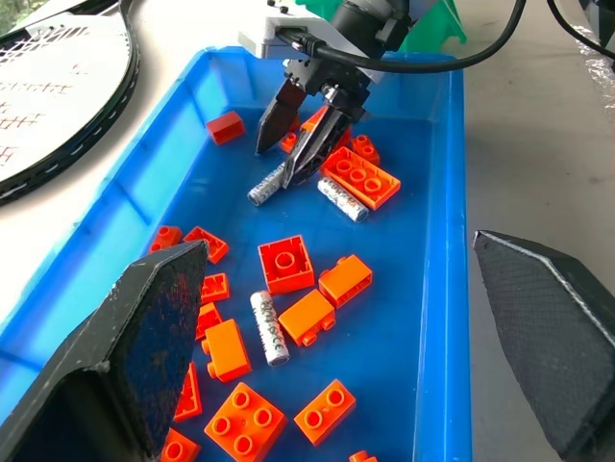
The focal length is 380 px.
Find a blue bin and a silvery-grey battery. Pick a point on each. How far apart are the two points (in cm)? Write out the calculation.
Blue bin: pixel (396, 346), depth ≈ 21.9 cm
Silvery-grey battery: pixel (274, 346), depth ≈ 21.5 cm
Gap across the image ≈ 7.0 cm
Depth gap = 21.9 - 21.5 = 0.4 cm
Straight-line distance = √(gap across the image² + depth gap²) = √(7.0² + 0.4²) = 7.0 cm
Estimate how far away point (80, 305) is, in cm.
23.1
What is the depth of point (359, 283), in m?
0.24
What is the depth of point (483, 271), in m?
0.10
